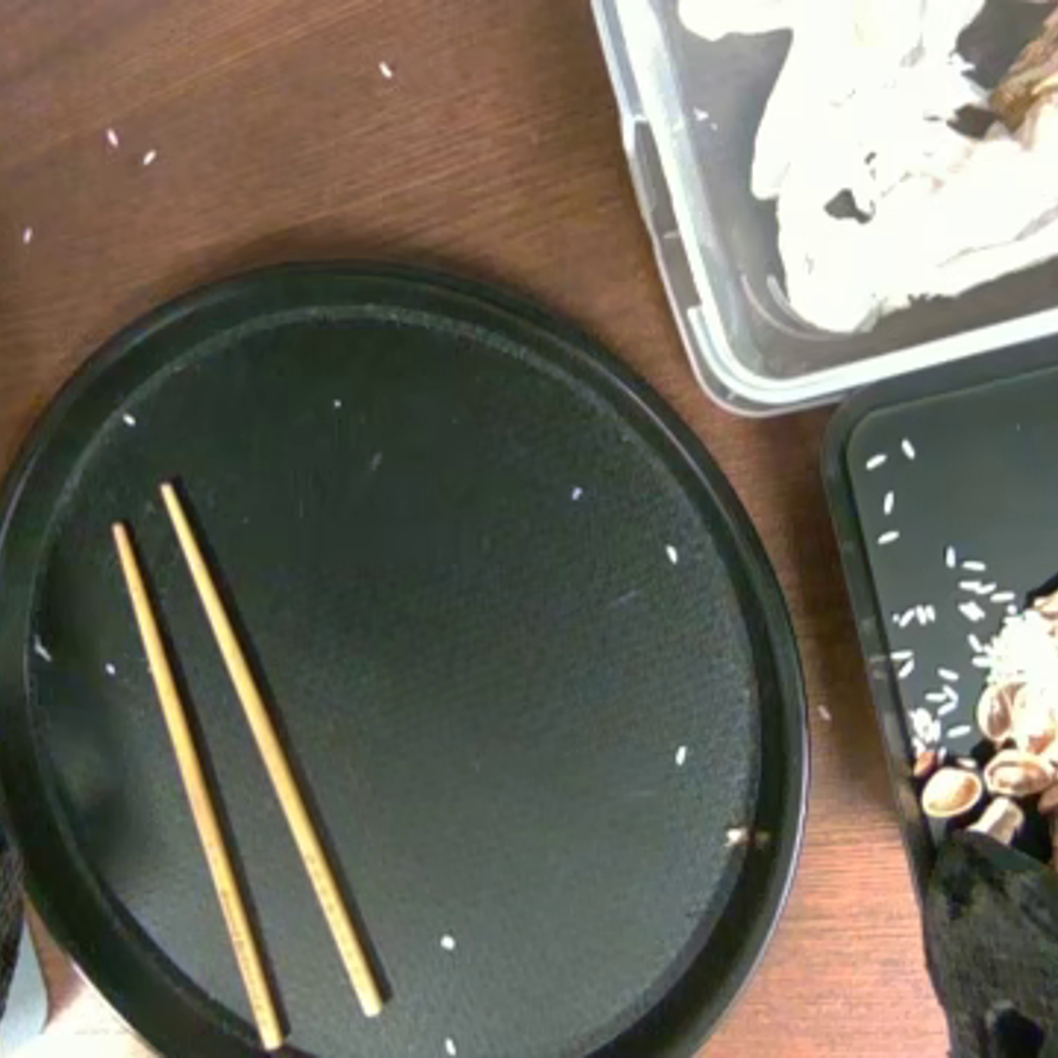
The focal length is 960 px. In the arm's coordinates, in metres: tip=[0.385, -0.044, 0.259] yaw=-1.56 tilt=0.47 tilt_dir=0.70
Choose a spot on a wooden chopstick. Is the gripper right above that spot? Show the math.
Wooden chopstick: pixel (119, 530)
Where the gripper would land: (697, 576)
Offset right in the picture ≈ -0.249 m
Offset up in the picture ≈ 0.011 m
Picture right, in the arm's axes = (cos(yaw), sin(yaw)) = (cos(-1.56), sin(-1.56)) = (0.011, -1.000)
Picture up, in the arm's axes = (-sin(yaw), cos(yaw)) = (1.000, 0.011)
Move = offset right × picture right + offset up × picture up = -0.249 × (0.011, -1.000) + 0.011 × (1.000, 0.011) = (0.008, 0.249) m
New position = tip + move = (0.385, -0.044) + (0.008, 0.249) = (0.393, 0.205) m
Distance to move = √(0.008² + 0.249²) = 0.249 m
Lined up (within 0.02 m)? 0.249 ≥ 0.02, so no
